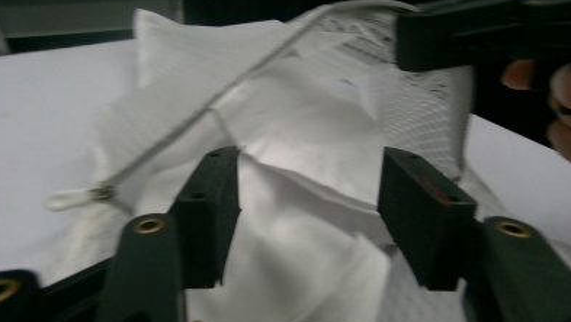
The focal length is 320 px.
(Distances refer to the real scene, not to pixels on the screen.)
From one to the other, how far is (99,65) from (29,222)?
215 mm

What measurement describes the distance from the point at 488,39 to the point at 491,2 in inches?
0.53

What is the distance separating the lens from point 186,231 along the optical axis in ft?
0.24

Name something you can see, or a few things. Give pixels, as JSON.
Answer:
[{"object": "white cloth", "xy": [298, 222]}]

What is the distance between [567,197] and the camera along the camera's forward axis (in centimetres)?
29.1

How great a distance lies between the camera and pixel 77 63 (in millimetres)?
339

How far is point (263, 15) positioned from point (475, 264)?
55.09 inches

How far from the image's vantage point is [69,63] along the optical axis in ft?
1.10

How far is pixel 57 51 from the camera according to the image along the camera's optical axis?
35.1 centimetres

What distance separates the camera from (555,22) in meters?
0.12

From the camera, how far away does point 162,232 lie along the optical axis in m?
0.06

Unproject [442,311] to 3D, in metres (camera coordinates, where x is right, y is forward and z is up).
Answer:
(0.090, 0.183, -0.087)

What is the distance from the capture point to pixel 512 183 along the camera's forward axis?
295 mm

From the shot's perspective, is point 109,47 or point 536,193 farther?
point 109,47

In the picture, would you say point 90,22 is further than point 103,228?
Yes

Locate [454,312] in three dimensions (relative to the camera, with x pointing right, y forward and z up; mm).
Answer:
(97, 183, -87)

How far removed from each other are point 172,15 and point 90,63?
55.15 inches

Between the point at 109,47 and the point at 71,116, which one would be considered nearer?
the point at 71,116
